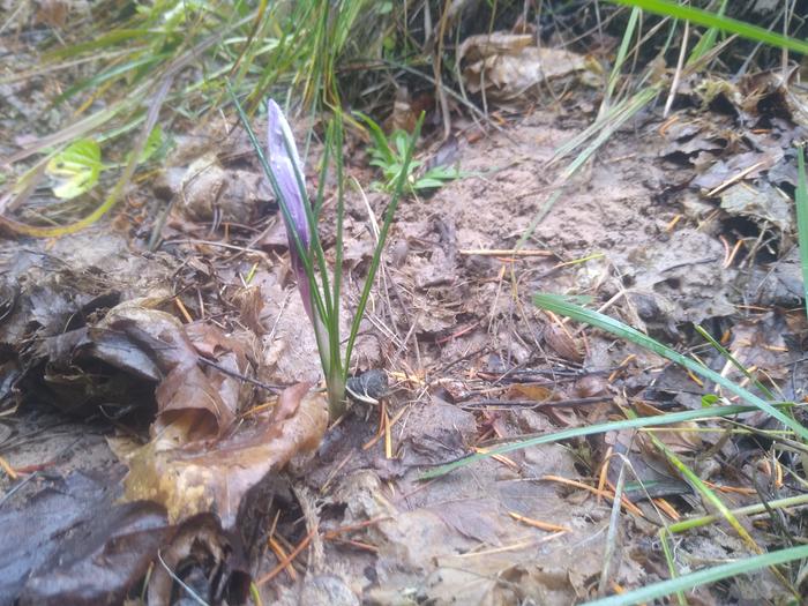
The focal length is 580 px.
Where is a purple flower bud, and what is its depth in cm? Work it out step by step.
Location: (290, 192)
Edge pixels: (271, 99), (315, 323)
Apparent span = √((315 − 271)² + (323 − 99)²) = 228 px
Actual span ≈ 9.0 cm
Distance = focal length × actual span / apparent span = 580 × 9.0 / 228 = 22.9 cm
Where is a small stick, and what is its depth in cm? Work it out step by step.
Location: (505, 252)
Edge pixels: (457, 251), (554, 253)
Apparent span = √((554 − 457)² + (253 − 251)²) = 97 px
Actual span ≈ 5.6 cm
Distance = focal length × actual span / apparent span = 580 × 5.6 / 97 = 33.5 cm
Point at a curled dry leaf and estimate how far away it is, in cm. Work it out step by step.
Location: (227, 459)
Edge pixels: (128, 499), (327, 413)
Apparent span = √((327 − 128)² + (499 − 413)²) = 217 px
Actual span ≈ 7.6 cm
Distance = focal length × actual span / apparent span = 580 × 7.6 / 217 = 20.3 cm
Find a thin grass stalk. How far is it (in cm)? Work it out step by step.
Location: (597, 431)
Edge pixels: (420, 476), (791, 403)
Apparent span = √((791 − 420)² + (476 − 403)²) = 378 px
Actual span ≈ 13.3 cm
Distance = focal length × actual span / apparent span = 580 × 13.3 / 378 = 20.4 cm
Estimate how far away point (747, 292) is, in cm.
28.8
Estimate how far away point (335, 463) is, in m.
0.233
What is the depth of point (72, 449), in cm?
23.6
